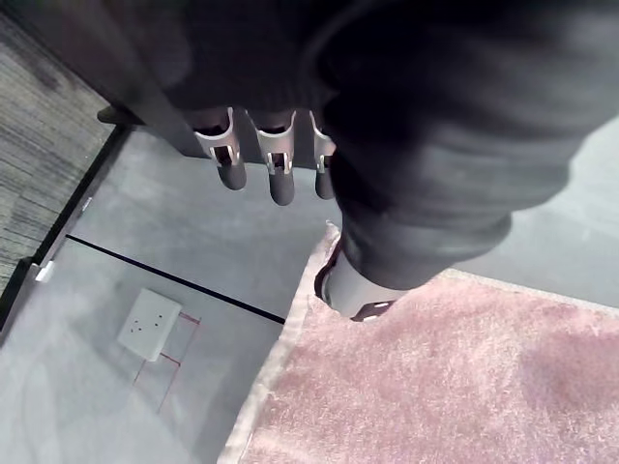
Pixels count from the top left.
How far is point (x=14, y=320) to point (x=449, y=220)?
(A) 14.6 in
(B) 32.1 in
B
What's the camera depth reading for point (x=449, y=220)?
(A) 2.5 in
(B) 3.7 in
A
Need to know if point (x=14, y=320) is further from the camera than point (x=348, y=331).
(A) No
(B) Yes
B
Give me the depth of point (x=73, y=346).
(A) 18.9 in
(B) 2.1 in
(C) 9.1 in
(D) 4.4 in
A
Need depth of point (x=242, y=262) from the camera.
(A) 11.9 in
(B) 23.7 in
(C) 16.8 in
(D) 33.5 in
C
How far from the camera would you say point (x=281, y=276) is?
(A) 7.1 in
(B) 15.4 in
B
